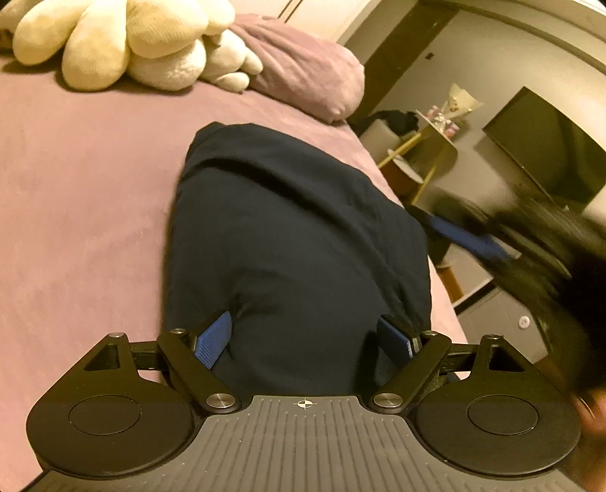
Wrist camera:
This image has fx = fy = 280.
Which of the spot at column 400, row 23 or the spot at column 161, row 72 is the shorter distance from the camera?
The spot at column 161, row 72

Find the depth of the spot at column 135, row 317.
0.19 meters

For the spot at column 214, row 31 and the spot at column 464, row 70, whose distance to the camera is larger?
The spot at column 464, row 70

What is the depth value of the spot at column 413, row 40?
2.45 meters

